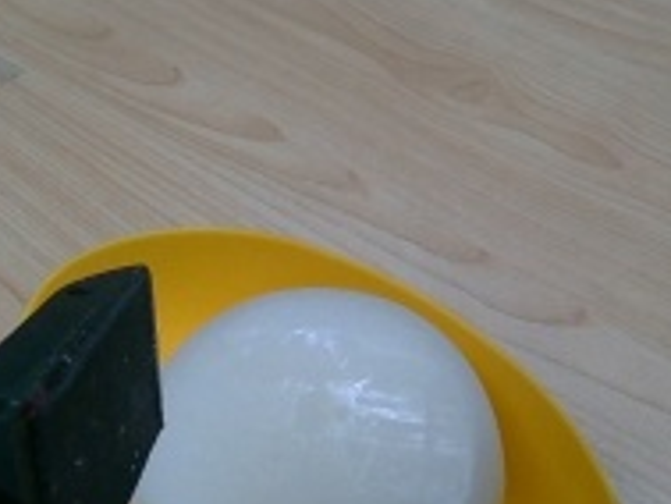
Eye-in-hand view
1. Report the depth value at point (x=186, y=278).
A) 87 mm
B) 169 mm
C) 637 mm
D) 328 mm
B)
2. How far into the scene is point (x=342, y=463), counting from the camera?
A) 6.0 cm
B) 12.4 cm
B)
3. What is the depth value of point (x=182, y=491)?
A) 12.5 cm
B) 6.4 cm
A)
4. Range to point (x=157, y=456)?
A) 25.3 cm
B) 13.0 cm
B)
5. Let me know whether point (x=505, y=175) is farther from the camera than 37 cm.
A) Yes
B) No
B)
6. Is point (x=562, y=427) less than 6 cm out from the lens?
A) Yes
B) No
B)
